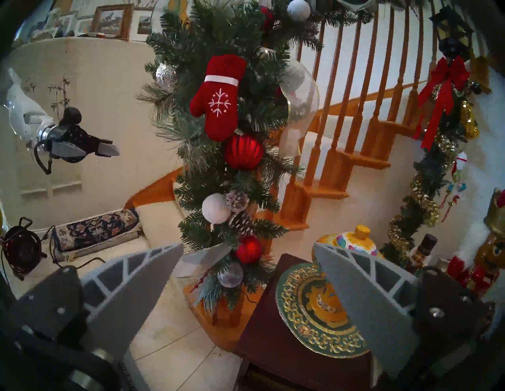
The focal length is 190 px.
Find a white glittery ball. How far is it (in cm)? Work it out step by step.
Position in the image: (216, 211)
Opposite edges: (210, 195), (220, 223)
Span in the image = √((220 − 210)² + (223 − 195)²) = 30 px
True span ≈ 6.6 cm
Distance from the camera = focal length × true span ÷ span in the image = 190 × 6.6 ÷ 30 = 41.8 cm
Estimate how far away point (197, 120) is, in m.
0.312
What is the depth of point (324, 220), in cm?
101.0
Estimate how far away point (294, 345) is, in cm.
32.1
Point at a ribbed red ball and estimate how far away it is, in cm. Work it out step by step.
Position in the image: (244, 151)
Opposite edges: (223, 150), (263, 152)
Span in the image = √((263 − 223)² + (152 − 150)²) = 40 px
True span ≈ 7.4 cm
Distance from the camera = focal length × true span ÷ span in the image = 190 × 7.4 ÷ 40 = 35.1 cm
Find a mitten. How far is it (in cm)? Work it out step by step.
Position in the image: (214, 99)
Opposite edges: (196, 93), (236, 99)
Span in the image = √((236 − 196)² + (99 − 93)²) = 40 px
True span ≈ 6.0 cm
Distance from the camera = focal length × true span ÷ span in the image = 190 × 6.0 ÷ 40 = 28.5 cm
